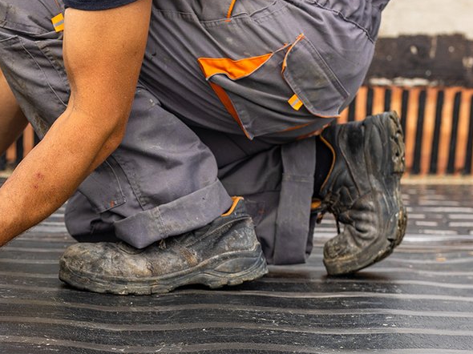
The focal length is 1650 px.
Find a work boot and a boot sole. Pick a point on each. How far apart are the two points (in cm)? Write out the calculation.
Work boot: at (170, 259), depth ~ 244.2 cm
Boot sole: at (177, 279), depth ~ 243.8 cm
Difference across the image ~ 3.2 cm
Depth difference = 244.2 - 243.8 = 0.4 cm
Distance = sqrt(difference across the image**2 + depth difference**2) = sqrt(3.2**2 + 0.4**2) = 3.2 cm
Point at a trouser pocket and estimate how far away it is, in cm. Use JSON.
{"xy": [277, 89], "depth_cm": 242.1}
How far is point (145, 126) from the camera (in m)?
2.42
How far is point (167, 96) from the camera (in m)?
2.47
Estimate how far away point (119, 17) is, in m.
2.17
